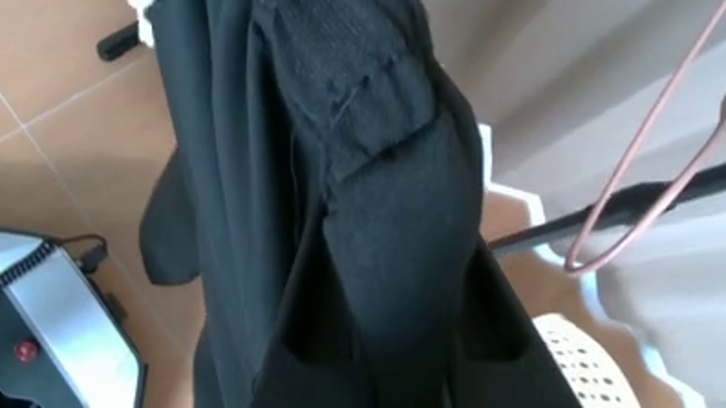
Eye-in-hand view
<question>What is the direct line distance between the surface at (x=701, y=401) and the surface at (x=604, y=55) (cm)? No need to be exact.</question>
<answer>From the surface at (x=701, y=401) to the surface at (x=604, y=55) it is 87 cm.</answer>
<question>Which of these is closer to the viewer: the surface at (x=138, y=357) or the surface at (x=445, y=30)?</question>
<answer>The nearer to the camera, of the surface at (x=138, y=357) and the surface at (x=445, y=30), is the surface at (x=138, y=357).</answer>
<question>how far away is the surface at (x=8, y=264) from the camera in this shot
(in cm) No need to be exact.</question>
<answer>Relative to the camera, the surface at (x=8, y=264) sits at a depth of 90 cm.</answer>
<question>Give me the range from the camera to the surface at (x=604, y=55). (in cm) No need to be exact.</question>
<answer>From the lens, the surface at (x=604, y=55) is about 99 cm away.</answer>
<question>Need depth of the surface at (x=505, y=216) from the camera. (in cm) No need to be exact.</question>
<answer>In this image, the depth of the surface at (x=505, y=216) is roughly 141 cm.</answer>
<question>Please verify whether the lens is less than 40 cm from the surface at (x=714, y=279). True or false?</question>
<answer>False.</answer>
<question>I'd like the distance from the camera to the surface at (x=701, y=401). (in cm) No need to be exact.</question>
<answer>Judging by eye, the surface at (x=701, y=401) is 135 cm from the camera.</answer>
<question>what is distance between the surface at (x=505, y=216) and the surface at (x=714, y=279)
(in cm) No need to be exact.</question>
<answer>The surface at (x=505, y=216) and the surface at (x=714, y=279) are 45 cm apart.</answer>
